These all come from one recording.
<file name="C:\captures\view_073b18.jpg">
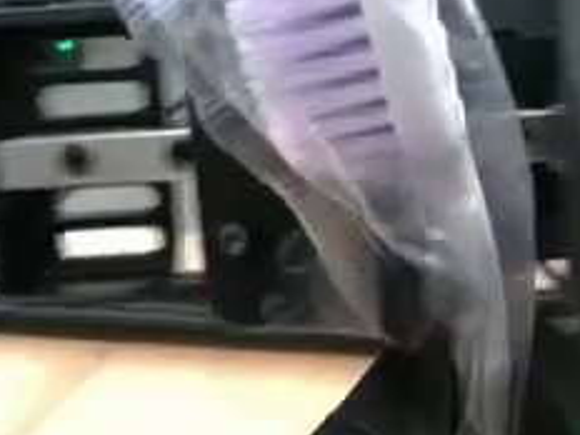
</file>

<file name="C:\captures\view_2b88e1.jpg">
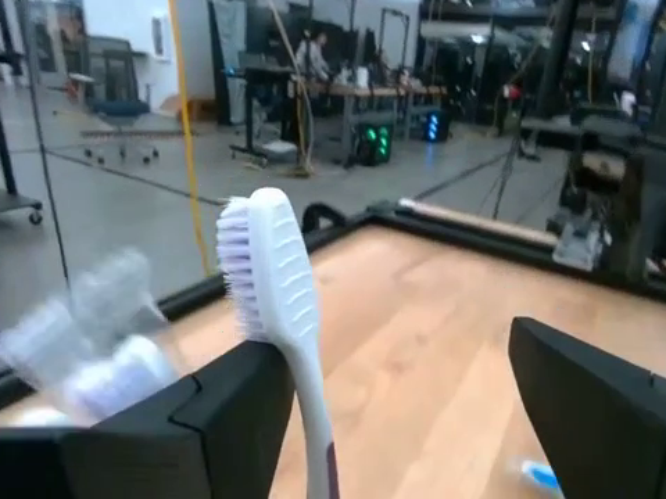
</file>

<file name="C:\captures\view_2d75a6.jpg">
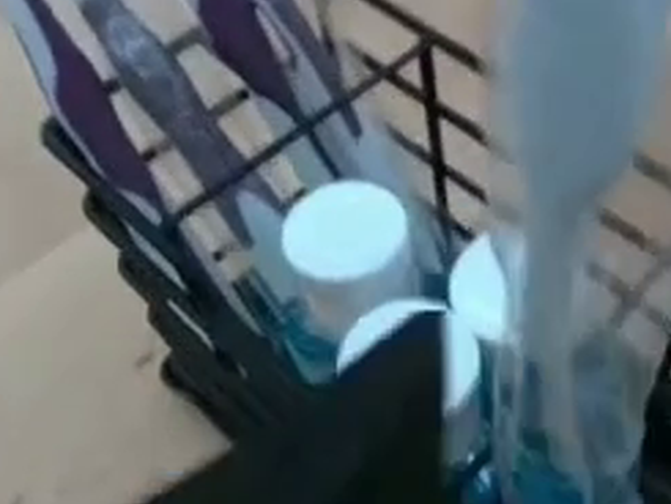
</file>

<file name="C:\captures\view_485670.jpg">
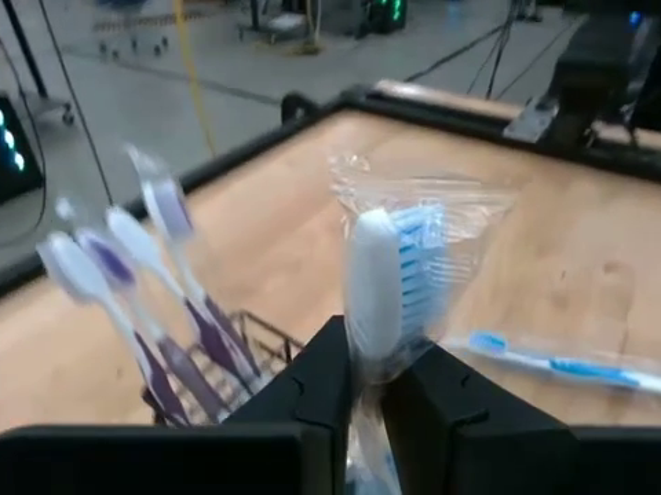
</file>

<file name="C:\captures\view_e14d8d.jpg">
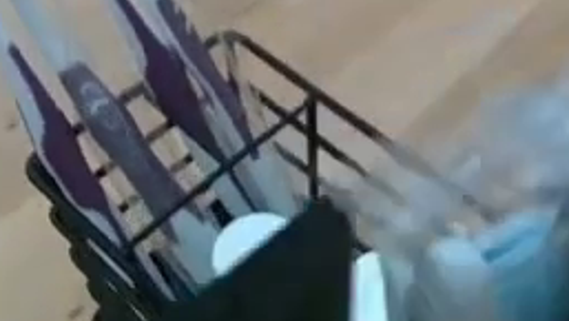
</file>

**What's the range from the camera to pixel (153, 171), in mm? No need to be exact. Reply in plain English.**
It's 204 mm away.

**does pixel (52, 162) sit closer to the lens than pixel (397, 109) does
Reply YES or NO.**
YES

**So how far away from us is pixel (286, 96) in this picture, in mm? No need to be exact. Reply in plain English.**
The camera is 343 mm from pixel (286, 96).

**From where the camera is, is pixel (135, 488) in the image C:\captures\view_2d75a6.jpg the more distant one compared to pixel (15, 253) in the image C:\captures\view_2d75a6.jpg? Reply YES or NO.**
NO

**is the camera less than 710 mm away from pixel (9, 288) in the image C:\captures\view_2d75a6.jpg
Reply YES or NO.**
YES

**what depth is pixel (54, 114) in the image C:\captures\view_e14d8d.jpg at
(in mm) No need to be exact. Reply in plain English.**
Looks like 187 mm.

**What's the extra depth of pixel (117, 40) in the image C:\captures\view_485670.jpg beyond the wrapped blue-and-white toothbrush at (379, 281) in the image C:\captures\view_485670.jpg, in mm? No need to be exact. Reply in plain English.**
It's 4707 mm farther away.

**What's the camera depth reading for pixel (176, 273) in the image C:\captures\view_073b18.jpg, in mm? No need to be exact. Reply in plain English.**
The camera is 164 mm from pixel (176, 273) in the image C:\captures\view_073b18.jpg.

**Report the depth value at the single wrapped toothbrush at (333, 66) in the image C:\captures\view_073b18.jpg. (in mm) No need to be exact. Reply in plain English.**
Its depth is about 89 mm.

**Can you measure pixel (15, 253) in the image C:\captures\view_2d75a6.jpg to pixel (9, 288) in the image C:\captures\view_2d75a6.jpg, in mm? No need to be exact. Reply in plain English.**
That's roughly 14 mm.

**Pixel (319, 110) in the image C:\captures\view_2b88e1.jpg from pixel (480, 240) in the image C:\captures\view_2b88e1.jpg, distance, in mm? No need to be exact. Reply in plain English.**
Around 4895 mm, point to point.

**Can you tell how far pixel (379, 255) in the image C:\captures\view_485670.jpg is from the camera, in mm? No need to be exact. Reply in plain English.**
80 mm, roughly.

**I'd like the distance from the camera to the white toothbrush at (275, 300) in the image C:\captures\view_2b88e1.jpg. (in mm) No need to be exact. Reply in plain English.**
The white toothbrush at (275, 300) in the image C:\captures\view_2b88e1.jpg sits about 89 mm away.

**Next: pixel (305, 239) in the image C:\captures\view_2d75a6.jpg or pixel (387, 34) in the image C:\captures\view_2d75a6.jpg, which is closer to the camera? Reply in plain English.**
Closer: pixel (305, 239) in the image C:\captures\view_2d75a6.jpg

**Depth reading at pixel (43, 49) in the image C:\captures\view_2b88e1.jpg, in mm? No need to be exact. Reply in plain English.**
I'd say 5144 mm.

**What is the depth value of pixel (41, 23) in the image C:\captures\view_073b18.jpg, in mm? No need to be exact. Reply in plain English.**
It's 149 mm away.

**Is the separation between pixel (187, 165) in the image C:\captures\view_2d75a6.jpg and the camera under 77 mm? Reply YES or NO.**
NO

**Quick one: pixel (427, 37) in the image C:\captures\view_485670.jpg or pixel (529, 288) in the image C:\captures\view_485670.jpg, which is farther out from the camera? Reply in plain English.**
The farther one is pixel (427, 37) in the image C:\captures\view_485670.jpg.

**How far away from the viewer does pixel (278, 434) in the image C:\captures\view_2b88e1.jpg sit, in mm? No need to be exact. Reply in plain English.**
That's 91 mm.

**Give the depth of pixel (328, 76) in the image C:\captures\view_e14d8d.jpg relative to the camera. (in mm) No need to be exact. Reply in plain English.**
Estimated at 349 mm.

